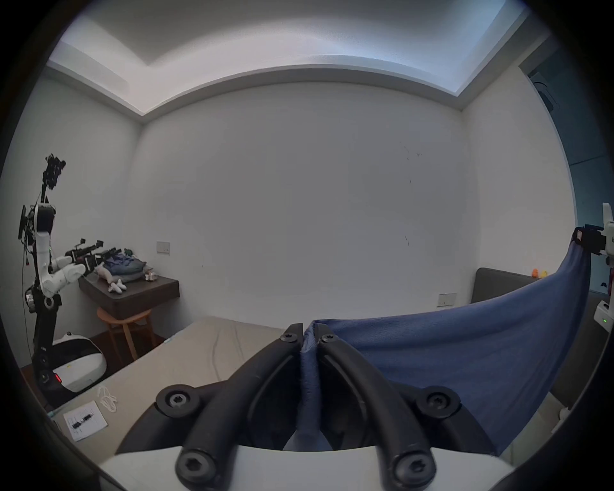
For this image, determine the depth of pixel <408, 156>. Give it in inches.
39.9 in
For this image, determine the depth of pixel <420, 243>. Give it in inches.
40.7 in
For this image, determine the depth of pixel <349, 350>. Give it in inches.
3.1 in
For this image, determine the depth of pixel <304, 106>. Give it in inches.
41.5 in
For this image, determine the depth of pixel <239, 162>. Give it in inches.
43.6 in
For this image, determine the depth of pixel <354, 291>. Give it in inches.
42.6 in
